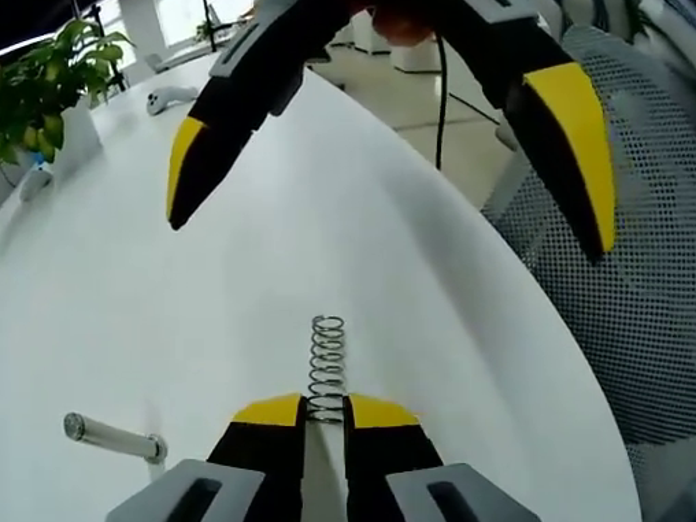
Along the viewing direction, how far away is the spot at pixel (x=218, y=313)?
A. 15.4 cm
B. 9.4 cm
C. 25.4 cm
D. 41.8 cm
A
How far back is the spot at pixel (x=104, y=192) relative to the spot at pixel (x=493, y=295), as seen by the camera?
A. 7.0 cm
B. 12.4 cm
B
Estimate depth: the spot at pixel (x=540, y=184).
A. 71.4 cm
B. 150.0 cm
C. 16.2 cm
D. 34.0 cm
C
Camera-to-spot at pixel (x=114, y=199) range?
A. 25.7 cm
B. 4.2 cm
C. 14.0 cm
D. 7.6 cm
A
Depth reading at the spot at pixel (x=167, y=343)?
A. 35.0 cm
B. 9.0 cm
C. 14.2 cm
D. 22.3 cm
C
